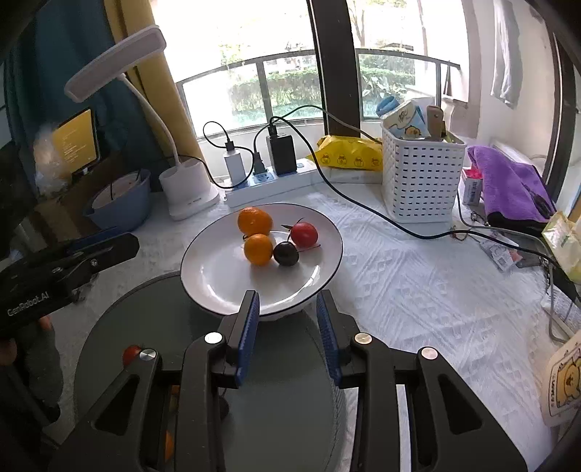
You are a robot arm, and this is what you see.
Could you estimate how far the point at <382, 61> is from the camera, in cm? About 128.3 cm.
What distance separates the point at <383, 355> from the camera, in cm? About 6.7 cm.
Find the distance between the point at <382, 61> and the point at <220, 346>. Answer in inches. About 81.6 in.
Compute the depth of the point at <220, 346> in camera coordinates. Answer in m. About 0.073 m.
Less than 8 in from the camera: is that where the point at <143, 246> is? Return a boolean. False
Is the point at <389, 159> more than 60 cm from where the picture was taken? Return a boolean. False
